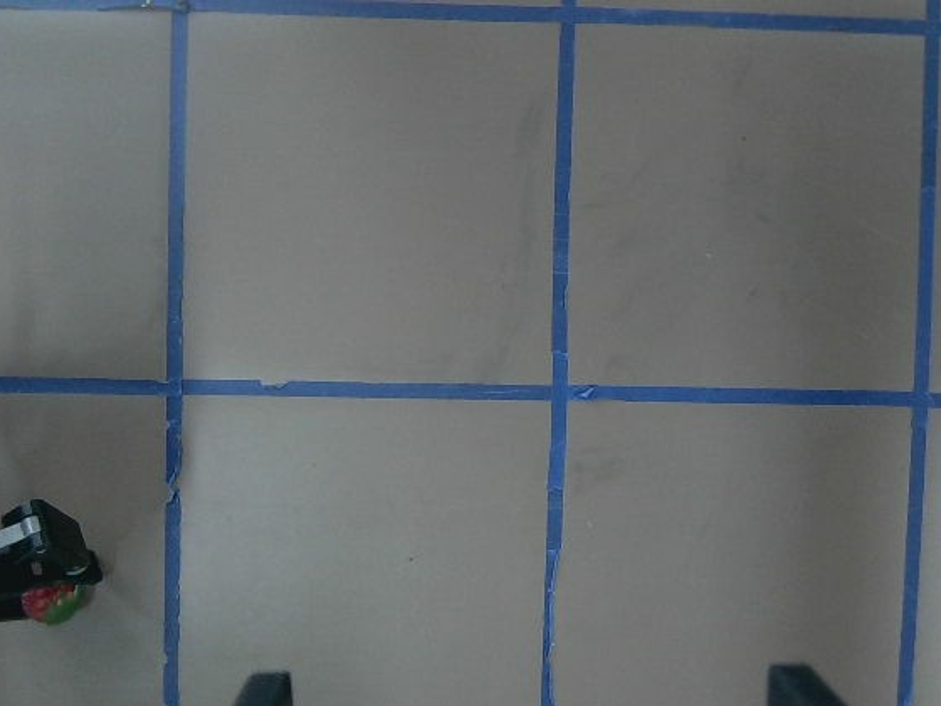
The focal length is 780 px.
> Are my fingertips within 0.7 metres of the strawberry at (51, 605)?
yes
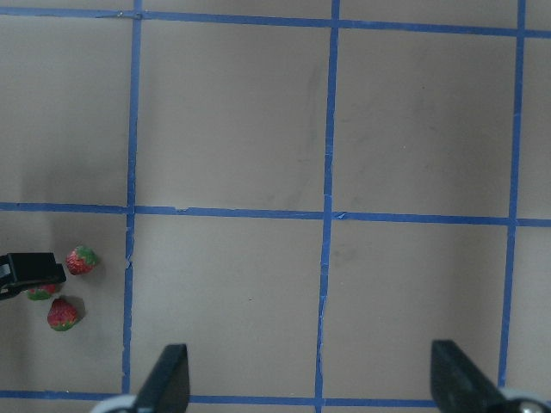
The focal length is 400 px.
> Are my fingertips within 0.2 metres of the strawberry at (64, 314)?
no
